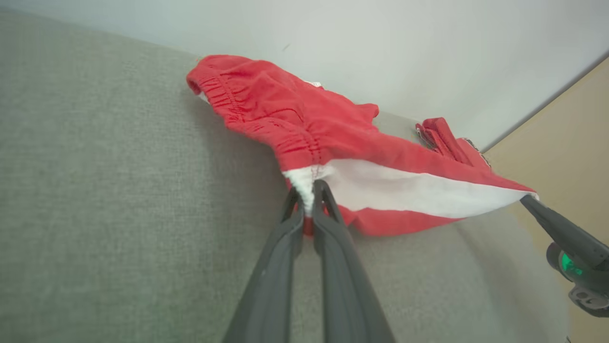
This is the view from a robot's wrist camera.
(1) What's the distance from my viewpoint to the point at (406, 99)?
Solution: Approximately 66.2 cm.
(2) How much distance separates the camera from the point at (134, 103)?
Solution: Approximately 17.8 cm.
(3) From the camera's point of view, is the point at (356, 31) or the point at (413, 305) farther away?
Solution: The point at (356, 31).
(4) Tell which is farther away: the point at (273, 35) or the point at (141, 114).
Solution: The point at (273, 35).
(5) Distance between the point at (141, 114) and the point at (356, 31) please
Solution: Approximately 45.8 cm.
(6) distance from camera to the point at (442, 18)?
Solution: Approximately 48.3 cm.
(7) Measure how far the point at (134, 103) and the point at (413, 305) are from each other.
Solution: Approximately 28.8 cm.
